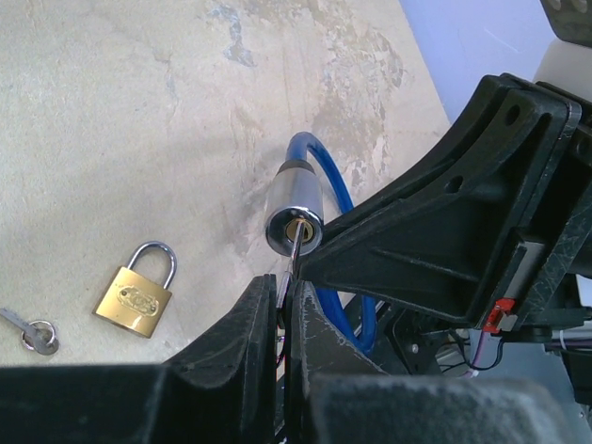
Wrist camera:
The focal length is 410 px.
| grip width for the brass padlock at (x=132, y=305) (centimetres) | 3.5 |
| the brass padlock at (x=132, y=305) major axis length (centimetres) | 5.9 |
| estimated depth of the brass padlock at (x=132, y=305) (centimetres) | 23.9 |
